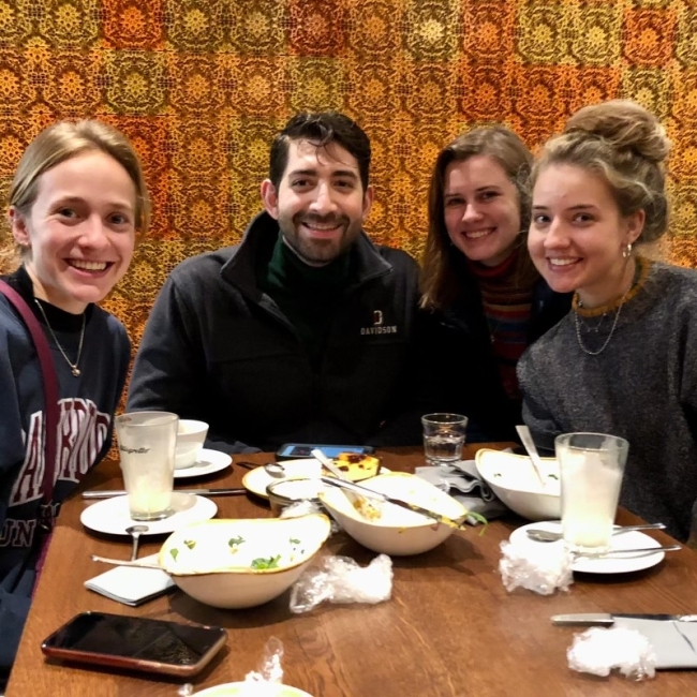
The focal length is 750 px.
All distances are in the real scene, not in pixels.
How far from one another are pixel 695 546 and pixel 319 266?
121 cm

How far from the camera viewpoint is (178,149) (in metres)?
2.74

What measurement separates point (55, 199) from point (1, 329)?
0.30 meters

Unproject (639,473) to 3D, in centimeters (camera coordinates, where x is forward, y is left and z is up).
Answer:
(147, -57, -25)

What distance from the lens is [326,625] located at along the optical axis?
2.71 ft

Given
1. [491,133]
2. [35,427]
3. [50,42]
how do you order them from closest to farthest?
[35,427], [491,133], [50,42]

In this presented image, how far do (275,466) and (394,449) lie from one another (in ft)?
1.16

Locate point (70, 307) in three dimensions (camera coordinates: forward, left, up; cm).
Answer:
(153, 57, 8)

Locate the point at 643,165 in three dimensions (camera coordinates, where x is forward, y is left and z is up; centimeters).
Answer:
(161, -64, 40)

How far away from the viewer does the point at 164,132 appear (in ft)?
8.94

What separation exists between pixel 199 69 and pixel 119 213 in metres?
1.38

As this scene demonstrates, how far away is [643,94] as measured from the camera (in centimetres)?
302

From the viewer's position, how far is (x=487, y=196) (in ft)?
6.74

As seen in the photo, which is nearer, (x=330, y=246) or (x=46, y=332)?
(x=46, y=332)

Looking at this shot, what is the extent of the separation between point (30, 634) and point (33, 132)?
2300mm

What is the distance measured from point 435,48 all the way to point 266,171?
0.80 m

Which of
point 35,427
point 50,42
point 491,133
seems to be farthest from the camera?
point 50,42

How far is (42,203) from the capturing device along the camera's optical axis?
1.47 meters

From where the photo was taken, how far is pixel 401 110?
2.85 metres

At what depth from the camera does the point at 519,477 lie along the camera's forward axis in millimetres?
1276

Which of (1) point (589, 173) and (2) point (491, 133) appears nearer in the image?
(1) point (589, 173)

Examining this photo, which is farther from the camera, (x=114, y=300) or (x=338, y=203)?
(x=114, y=300)

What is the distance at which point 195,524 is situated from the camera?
0.95 meters
